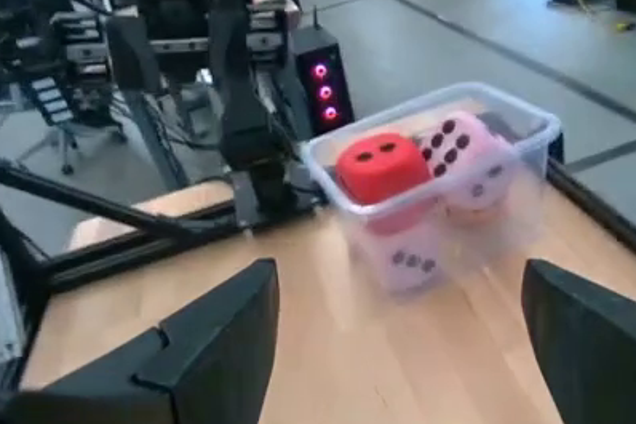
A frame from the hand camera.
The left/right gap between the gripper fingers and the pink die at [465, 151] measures 9.9 centimetres to the right.
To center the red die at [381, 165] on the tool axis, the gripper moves 1.2 centimetres to the right and 10.1 centimetres down.
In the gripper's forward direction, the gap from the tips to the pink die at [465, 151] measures 41.9 centimetres.
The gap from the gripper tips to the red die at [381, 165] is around 41.4 centimetres.
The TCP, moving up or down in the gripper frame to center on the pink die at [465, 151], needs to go 9.1 centimetres down.
